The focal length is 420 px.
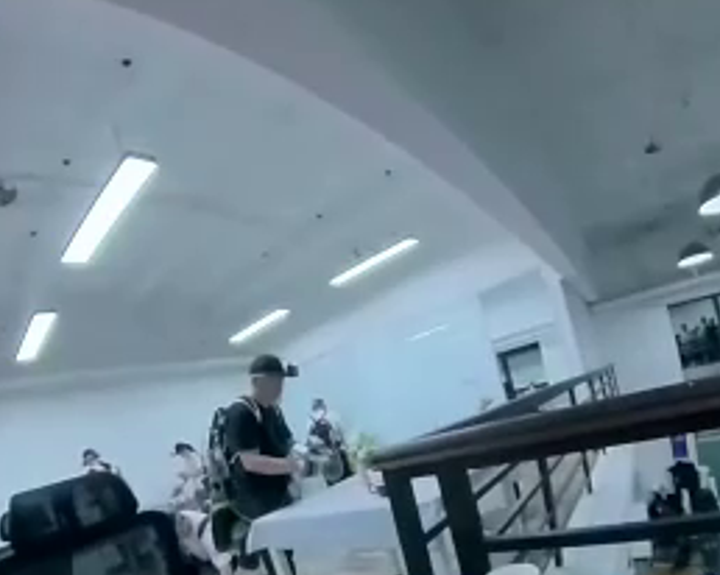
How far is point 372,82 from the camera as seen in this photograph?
1518mm

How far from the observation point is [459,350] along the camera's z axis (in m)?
5.085

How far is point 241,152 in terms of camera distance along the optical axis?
3785mm

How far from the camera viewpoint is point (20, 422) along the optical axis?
4230 mm

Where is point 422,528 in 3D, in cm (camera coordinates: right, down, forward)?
(14.4, 53.8, 83.9)

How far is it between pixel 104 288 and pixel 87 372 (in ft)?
4.091

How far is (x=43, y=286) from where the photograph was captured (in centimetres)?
420.0

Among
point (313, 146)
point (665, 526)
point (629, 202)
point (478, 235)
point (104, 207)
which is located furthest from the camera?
point (478, 235)

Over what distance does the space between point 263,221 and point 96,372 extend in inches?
118.98

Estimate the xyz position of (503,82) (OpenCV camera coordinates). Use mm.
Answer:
(930, -1438, 2901)

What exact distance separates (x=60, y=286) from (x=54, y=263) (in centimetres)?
43.3

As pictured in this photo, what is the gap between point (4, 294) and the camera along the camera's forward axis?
13.154ft

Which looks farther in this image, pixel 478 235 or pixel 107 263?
pixel 478 235

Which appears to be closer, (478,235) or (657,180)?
(657,180)

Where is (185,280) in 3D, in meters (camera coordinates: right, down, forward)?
(-2.132, -0.167, 5.219)

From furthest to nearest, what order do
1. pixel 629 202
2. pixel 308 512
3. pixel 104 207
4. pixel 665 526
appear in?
pixel 629 202
pixel 104 207
pixel 308 512
pixel 665 526

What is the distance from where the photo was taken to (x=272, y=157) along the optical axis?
3.969 meters

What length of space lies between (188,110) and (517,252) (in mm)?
3752

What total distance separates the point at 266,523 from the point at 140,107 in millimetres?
2971

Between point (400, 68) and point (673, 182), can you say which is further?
point (673, 182)

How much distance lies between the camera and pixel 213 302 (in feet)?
19.118

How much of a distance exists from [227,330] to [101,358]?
181.0cm

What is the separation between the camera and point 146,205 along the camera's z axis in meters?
3.925
